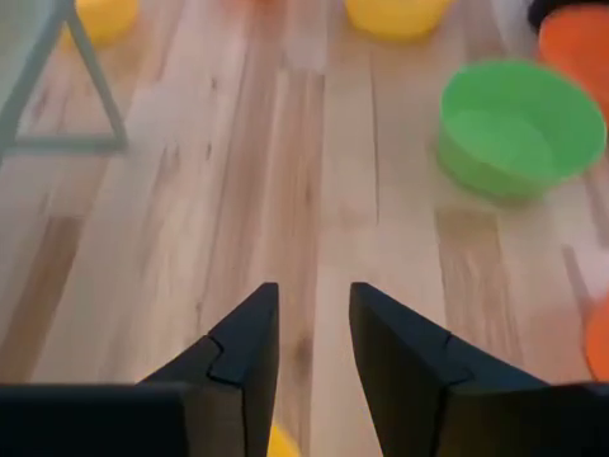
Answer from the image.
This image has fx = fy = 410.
Q: Check if the spot at pixel (15, 183) is closer to camera than the spot at pixel (156, 347). Write 1 for yes and 0 for no.
A: 0
Q: depth from camera for the spot at pixel (95, 141)
In m, please. Just the number.
A: 0.337
Q: Taking the spot at pixel (603, 405) as the closer one, how much farther is the spot at pixel (580, 296)? In m, please. Just the number.
A: 0.258
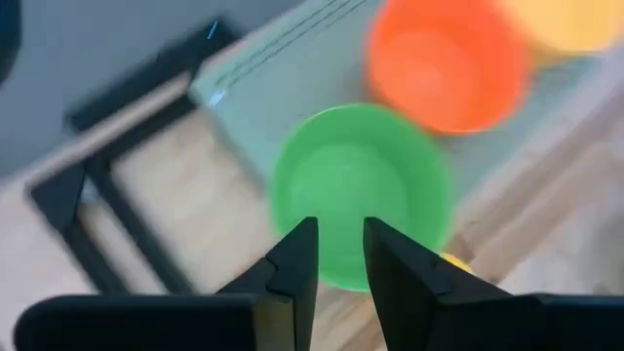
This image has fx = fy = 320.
Q: Check if the spot at pixel (147, 149) is closer to camera than the spot at pixel (289, 222). Write 1 for yes and 0 for no.
A: 0
Q: depth from camera for the spot at pixel (81, 135)
In m, please. Just the number.
A: 0.362
Q: Taking the spot at pixel (308, 200) as the closer one, how much farther is the spot at pixel (26, 288)? In m, please. Just the number.
A: 0.092
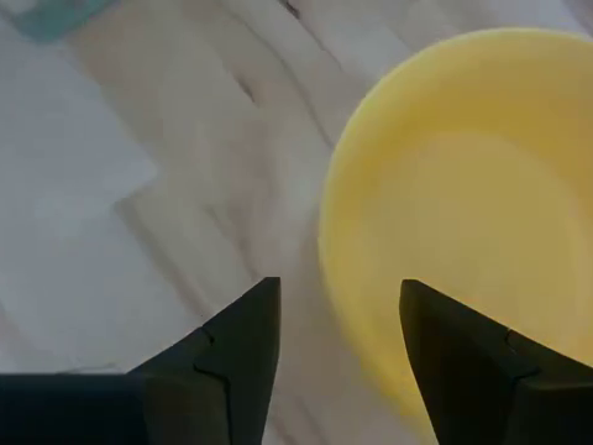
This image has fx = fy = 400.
Q: Check if the spot at pixel (329, 195) is closer to camera than the spot at pixel (289, 178). Write 1 for yes and 0 for no.
A: 1
Q: depth from camera for the spot at pixel (6, 214)
In m, please. Just the number.
A: 0.148
Q: Taking the spot at pixel (253, 391) as the closer one, how much farther is the spot at pixel (209, 152)? In m, please. Just the number.
A: 0.080
